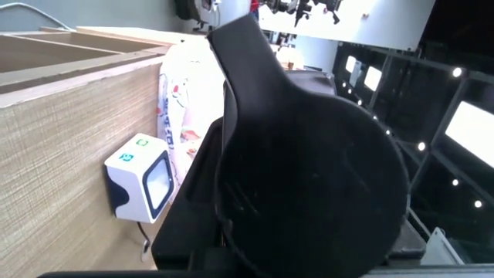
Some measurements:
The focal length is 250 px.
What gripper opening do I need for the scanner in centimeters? about 10.9 cm
